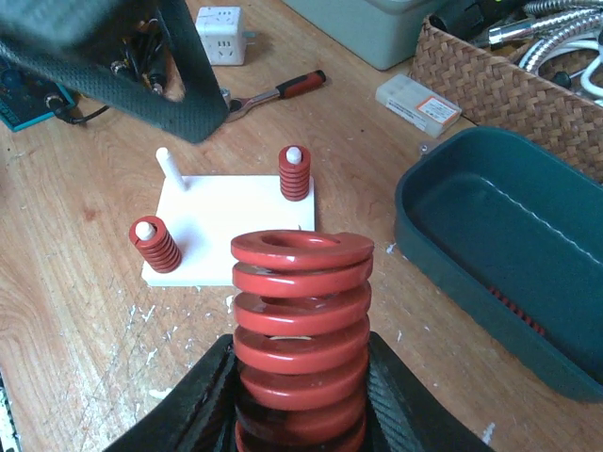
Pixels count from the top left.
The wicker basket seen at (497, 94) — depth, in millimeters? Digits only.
398

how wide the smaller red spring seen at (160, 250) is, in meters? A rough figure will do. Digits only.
0.03

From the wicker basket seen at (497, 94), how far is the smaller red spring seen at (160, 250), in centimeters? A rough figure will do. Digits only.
38

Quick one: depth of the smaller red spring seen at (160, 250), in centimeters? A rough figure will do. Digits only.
30

